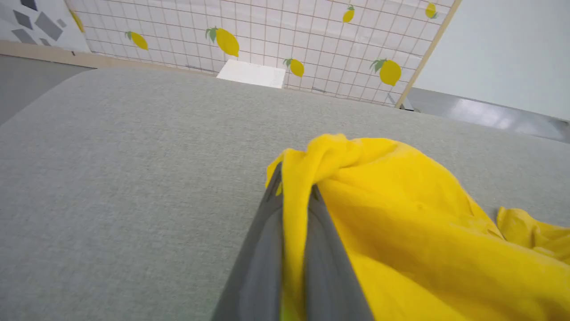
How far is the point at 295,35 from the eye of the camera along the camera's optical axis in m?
0.720

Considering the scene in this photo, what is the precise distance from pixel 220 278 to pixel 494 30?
1.200 meters

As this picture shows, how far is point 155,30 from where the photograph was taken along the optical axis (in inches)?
29.57

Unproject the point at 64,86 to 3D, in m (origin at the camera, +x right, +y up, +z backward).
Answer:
(-0.312, 0.093, -0.293)

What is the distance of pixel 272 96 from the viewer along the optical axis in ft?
1.038

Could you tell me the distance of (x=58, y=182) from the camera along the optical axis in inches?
7.20

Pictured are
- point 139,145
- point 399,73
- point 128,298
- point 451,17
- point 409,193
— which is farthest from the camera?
point 399,73

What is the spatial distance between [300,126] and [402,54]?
26.32 inches

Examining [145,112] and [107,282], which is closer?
[107,282]

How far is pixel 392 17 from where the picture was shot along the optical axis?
650mm

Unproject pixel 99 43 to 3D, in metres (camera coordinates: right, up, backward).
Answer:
(-0.708, 0.418, -0.801)

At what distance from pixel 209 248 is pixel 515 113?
154.1 cm

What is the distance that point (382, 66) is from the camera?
2.507ft

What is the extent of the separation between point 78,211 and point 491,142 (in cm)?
49.6

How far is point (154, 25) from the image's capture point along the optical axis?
2.422ft

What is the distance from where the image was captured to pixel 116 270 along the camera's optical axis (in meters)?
0.143

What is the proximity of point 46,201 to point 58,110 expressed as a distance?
14.2 centimetres

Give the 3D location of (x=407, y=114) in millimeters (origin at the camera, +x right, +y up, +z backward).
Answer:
(190, 59, -333)

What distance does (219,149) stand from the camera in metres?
0.225

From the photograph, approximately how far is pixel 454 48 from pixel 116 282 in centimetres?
119.3

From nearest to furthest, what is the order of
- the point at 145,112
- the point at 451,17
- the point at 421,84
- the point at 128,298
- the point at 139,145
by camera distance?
the point at 128,298, the point at 139,145, the point at 145,112, the point at 451,17, the point at 421,84

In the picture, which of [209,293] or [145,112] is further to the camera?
[145,112]
